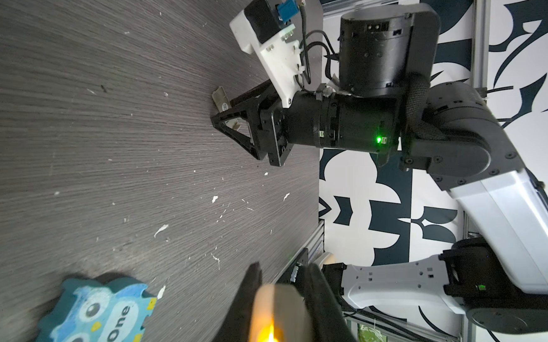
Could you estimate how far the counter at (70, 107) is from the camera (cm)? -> 15 centimetres
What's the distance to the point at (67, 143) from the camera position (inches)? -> 6 inches
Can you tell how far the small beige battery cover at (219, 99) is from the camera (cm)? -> 27 centimetres
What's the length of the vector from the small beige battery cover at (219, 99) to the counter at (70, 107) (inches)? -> 6 inches
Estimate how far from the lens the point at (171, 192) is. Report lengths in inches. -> 9 inches
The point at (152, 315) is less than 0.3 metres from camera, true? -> yep
